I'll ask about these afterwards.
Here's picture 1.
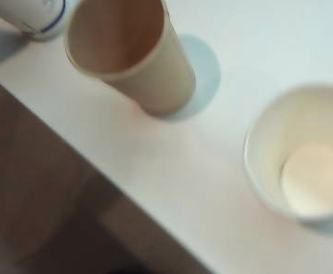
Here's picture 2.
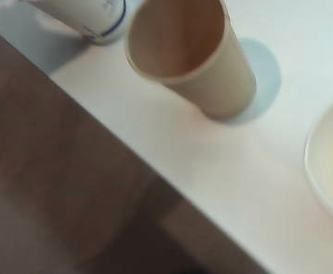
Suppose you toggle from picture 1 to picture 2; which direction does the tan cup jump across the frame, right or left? right
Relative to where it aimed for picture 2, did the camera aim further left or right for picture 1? right
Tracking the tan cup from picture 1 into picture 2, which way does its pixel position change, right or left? right
